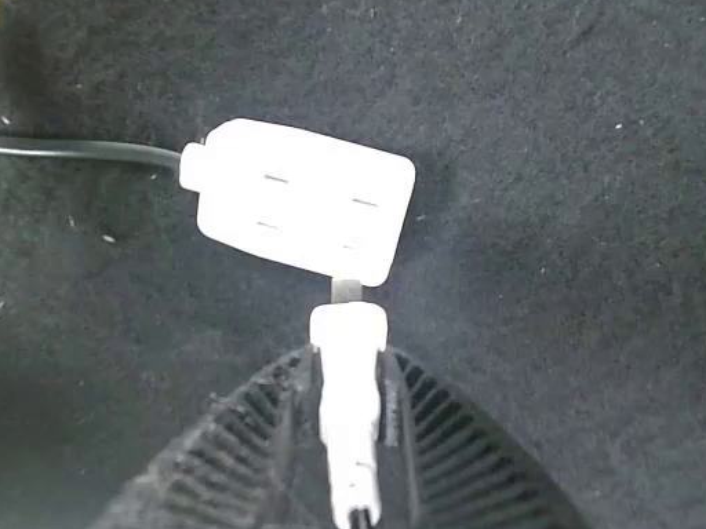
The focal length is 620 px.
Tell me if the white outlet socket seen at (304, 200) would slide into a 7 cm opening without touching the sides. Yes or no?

yes

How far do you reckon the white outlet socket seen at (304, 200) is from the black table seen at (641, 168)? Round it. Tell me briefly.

About 8 cm, straight-line.

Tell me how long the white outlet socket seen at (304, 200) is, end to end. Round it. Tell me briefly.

About 6 cm.

